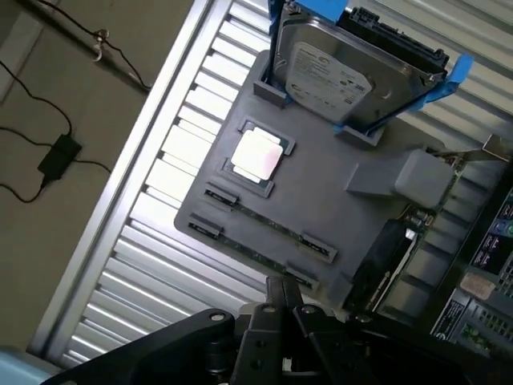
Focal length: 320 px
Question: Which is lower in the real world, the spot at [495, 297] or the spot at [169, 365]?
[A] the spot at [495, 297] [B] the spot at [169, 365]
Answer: A

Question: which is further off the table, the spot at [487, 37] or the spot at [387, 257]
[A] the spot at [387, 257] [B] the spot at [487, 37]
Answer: A

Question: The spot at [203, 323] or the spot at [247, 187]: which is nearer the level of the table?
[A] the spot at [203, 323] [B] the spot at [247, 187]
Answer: B

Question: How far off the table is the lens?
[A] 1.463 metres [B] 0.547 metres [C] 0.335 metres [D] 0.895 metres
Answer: C

